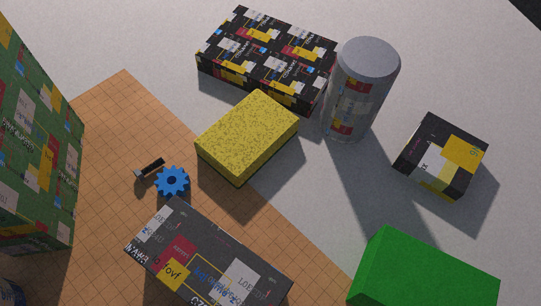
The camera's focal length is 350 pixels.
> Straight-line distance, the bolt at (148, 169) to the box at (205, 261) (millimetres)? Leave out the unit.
157
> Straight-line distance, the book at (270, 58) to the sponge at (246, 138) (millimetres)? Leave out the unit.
130
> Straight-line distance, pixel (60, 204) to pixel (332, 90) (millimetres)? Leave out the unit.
306
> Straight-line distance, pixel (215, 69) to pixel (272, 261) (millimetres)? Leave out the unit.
263
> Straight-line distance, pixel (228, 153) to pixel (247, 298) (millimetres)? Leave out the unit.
165
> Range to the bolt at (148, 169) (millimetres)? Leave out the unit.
401
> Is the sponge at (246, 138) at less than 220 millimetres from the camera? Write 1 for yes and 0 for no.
0
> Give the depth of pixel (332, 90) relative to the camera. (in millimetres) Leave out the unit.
383
